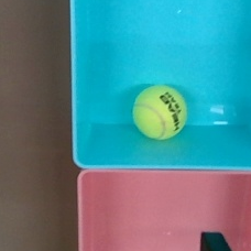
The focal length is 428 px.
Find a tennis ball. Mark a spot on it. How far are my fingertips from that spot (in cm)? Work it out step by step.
Where the fingertips would meet: at (79, 241), depth ≈ 16.4 cm
Tennis ball: at (161, 111), depth ≈ 50.5 cm
Ahead = object depth - fingertip depth = 50.5 - 16.4 = 34.1 cm
Right of the fingertips ≈ 7.4 cm
Down from the fingertips ≈ -3.0 cm
Straight-line distance = sqrt(ahead^2 + right^2 + down^2) = sqrt(34.1^2 + 7.4^2 + (-3.0)^2) = 35.0 cm
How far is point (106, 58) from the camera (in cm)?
54.4
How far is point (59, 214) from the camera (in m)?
0.616
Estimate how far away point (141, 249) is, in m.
0.636
